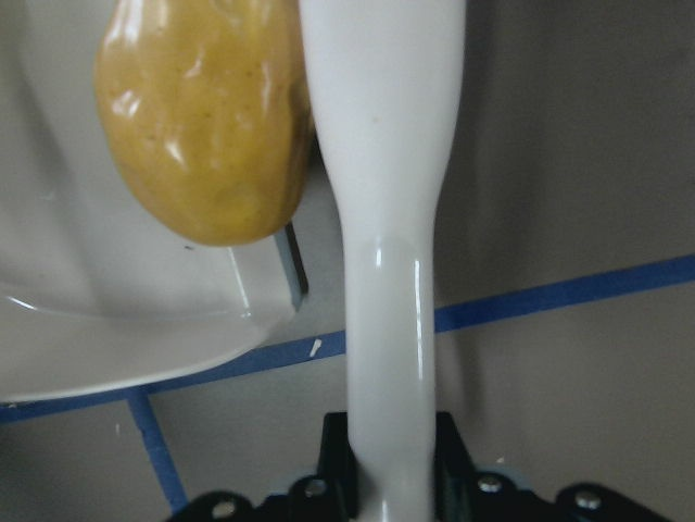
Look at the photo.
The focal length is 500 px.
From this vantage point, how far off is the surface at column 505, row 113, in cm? About 17.1 cm.
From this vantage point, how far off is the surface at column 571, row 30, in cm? About 16.3 cm.
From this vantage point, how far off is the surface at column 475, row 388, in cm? About 19.8 cm.
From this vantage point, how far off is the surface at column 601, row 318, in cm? About 18.6 cm.
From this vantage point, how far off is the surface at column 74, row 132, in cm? About 18.5 cm.
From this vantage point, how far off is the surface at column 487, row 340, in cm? About 19.3 cm.
